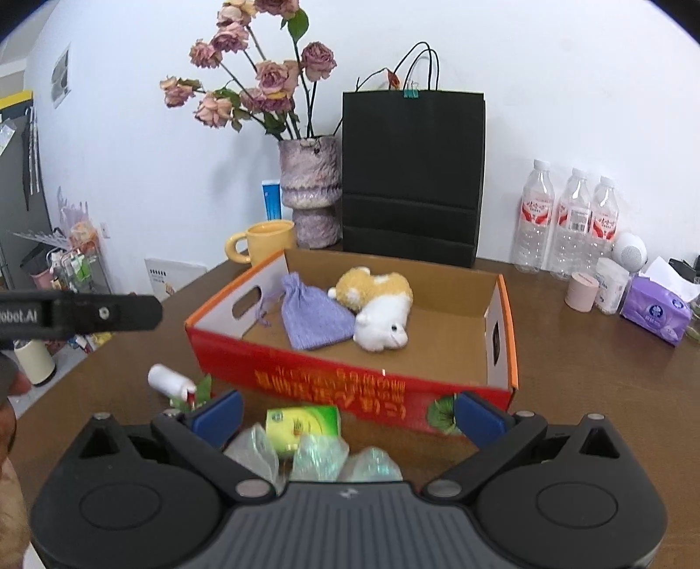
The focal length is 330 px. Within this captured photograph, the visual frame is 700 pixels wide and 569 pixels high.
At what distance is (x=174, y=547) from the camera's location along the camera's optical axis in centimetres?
3.6

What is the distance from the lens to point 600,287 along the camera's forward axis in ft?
1.454

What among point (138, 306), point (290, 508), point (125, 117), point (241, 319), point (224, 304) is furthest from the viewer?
point (125, 117)

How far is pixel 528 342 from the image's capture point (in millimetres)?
394

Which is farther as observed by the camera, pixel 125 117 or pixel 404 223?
pixel 125 117

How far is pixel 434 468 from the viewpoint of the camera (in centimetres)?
25.1

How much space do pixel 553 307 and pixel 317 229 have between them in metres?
0.488

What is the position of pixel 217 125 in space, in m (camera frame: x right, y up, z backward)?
(-0.245, 0.350, -0.490)

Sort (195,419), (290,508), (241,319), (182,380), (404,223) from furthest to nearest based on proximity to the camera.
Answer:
(404,223)
(241,319)
(182,380)
(195,419)
(290,508)

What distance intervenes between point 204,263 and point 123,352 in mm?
703

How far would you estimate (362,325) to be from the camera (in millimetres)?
371

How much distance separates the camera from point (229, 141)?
29.90 inches

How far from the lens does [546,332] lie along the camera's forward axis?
0.409 metres

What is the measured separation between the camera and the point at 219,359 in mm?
325

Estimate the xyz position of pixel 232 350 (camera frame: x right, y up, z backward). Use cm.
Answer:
(-11.6, -3.4, -30.7)

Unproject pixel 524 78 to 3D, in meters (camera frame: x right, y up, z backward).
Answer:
(0.330, 0.448, -0.423)

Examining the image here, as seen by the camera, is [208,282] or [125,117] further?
[125,117]

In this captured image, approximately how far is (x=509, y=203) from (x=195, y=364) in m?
0.623

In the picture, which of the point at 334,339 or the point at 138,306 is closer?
the point at 138,306

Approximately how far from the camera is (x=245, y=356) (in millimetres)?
304

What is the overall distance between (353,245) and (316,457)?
1.593ft

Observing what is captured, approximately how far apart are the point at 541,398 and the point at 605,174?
19.20 inches

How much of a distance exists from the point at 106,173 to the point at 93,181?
18.6cm
